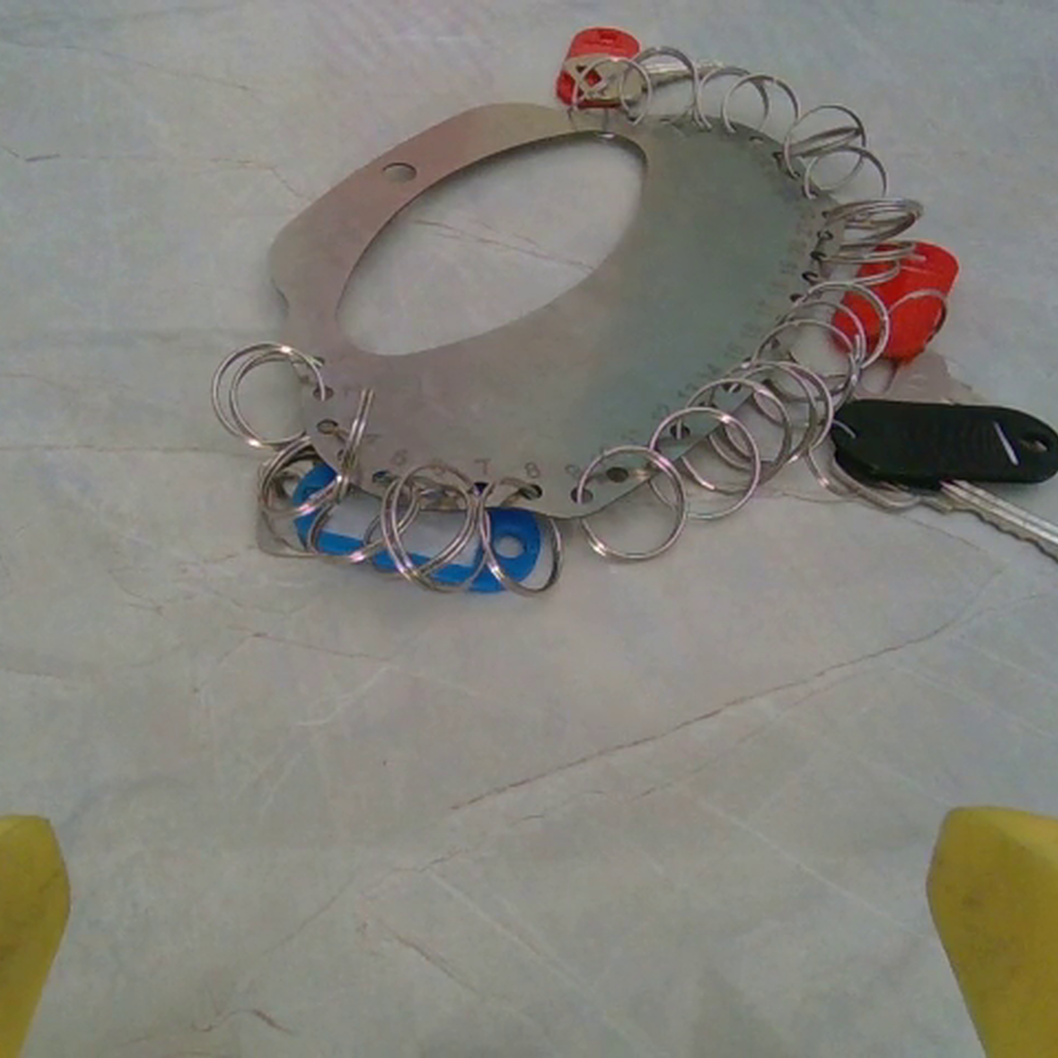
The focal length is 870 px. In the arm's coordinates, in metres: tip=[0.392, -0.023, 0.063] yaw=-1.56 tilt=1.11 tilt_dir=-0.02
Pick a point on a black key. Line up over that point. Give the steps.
Black key: pixel (893, 441)
Going straight down, the gripper lands at: (477, 952)
Gap right in the picture ≈ 0.089 m
Gap up in the picture ≈ 0.099 m
Picture right, in the arm's axes = (cos(yaw), sin(yaw)) = (cos(-1.56), sin(-1.56)) = (0.011, -1.000)
Picture up, in the arm's axes = (-sin(yaw), cos(yaw)) = (1.000, 0.011)
Move = gap right × picture right + gap up × picture up = 0.089 × (0.011, -1.000) + 0.099 × (1.000, 0.011) = (0.100, -0.088) m
New position = tip + move = (0.392, -0.023) + (0.100, -0.088) = (0.492, -0.111) m
Length of the move = √(0.100² + (-0.088)²) = 0.133 m
Lined up before moving (within 0.02 m)? 0.133 ≥ 0.02, so no
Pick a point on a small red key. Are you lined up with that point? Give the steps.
Small red key: pixel (596, 42)
Going straight down, the gripper lands at: (477, 952)
Gap right in the picture ≈ 0.038 m
Gap up in the picture ≈ 0.271 m
Picture right, in the arm's axes = (cos(yaw), sin(yaw)) = (cos(-1.56), sin(-1.56)) = (0.011, -1.000)
Picture up, in the arm's axes = (-sin(yaw), cos(yaw)) = (1.000, 0.011)
Move = gap right × picture right + gap up × picture up = 0.038 × (0.011, -1.000) + 0.271 × (1.000, 0.011) = (0.271, -0.035) m
New position = tip + move = (0.392, -0.023) + (0.271, -0.035) = (0.663, -0.058) m
Length of the move = √(0.271² + (-0.035)²) = 0.273 m
Lined up (within 0.02 m)? 0.273 ≥ 0.02, so no
